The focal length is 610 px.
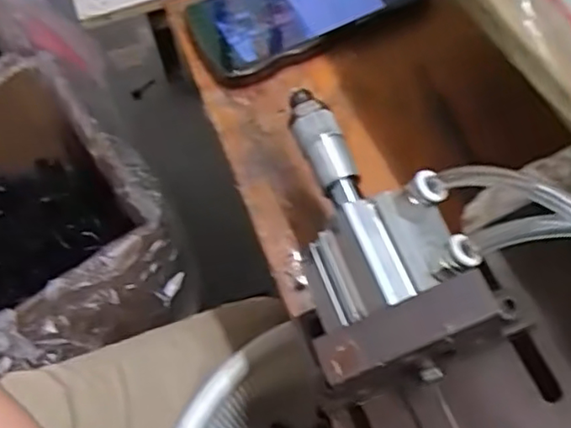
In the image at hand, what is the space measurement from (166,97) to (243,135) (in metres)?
0.965

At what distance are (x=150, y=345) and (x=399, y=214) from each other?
348mm

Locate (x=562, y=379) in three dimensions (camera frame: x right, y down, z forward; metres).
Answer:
(0.124, 0.075, 0.276)

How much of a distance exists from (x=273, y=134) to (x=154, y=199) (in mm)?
316

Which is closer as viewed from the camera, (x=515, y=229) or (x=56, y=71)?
(x=515, y=229)

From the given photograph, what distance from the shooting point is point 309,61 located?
1.392 ft

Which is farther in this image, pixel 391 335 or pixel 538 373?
pixel 538 373

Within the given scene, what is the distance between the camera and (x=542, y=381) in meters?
0.276

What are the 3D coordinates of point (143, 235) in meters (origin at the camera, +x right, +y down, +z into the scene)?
(-0.154, 0.024, 0.657)

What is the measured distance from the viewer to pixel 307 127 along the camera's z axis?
12.46 inches

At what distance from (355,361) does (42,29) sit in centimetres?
93.1

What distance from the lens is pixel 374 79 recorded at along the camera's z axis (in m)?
0.415

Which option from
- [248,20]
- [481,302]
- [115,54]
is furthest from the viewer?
[115,54]

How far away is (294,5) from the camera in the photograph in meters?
0.433

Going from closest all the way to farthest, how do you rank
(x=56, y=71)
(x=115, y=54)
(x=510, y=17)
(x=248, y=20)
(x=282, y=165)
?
1. (x=510, y=17)
2. (x=282, y=165)
3. (x=248, y=20)
4. (x=56, y=71)
5. (x=115, y=54)

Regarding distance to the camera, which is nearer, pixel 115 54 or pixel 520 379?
pixel 520 379

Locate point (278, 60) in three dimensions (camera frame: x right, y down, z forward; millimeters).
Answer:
(-5, -103, 420)

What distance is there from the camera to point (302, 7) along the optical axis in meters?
0.432

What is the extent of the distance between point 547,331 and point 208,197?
2.981 ft

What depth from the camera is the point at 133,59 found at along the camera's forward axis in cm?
134.1

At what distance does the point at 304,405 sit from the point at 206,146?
0.744 meters

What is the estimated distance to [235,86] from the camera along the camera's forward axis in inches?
16.33

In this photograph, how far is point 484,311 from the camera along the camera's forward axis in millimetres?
230
